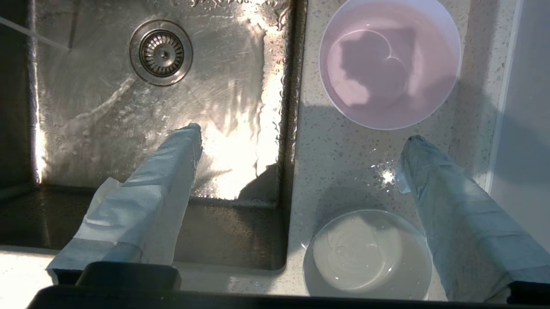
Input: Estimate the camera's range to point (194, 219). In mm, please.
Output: approx. 451 mm
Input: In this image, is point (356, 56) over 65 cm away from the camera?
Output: no
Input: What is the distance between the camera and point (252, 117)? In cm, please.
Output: approx. 50.5 cm
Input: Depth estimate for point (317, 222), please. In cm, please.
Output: approx. 29.9 cm
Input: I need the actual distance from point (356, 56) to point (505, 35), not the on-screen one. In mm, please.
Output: approx. 122 mm
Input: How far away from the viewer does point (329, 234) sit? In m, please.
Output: approx. 0.293 m
